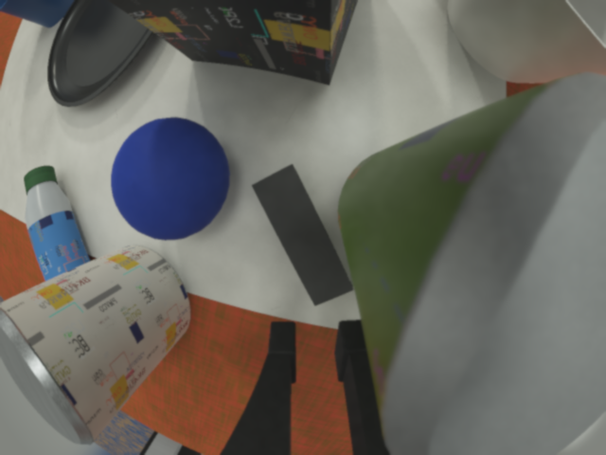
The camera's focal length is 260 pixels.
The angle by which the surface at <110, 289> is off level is 90°.
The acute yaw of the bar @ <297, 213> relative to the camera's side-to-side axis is 63°.
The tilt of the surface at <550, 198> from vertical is 45°.
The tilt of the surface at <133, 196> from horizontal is 10°.
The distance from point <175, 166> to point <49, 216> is 14 centimetres.
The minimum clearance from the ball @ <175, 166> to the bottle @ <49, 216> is 8 centimetres.
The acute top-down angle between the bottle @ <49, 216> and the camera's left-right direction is 69°.
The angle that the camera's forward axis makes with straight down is 12°.
